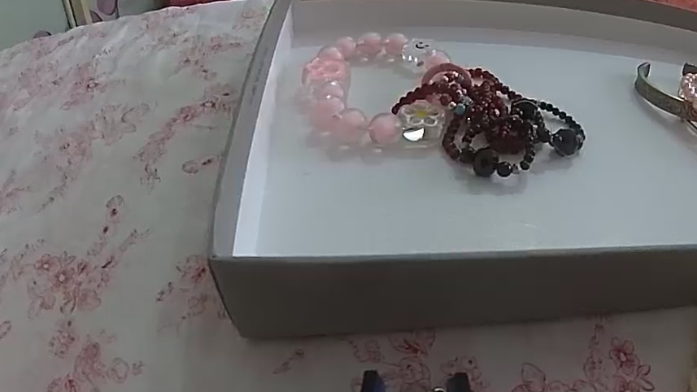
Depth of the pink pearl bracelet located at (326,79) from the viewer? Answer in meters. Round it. 0.21m
